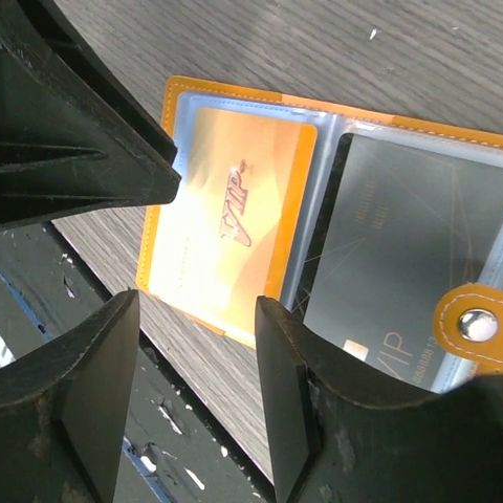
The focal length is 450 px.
**The black VIP card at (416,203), left of the hand or right of it?**
right

**What's the depth to the black VIP card? Report lengths in centimetres.**
14.2

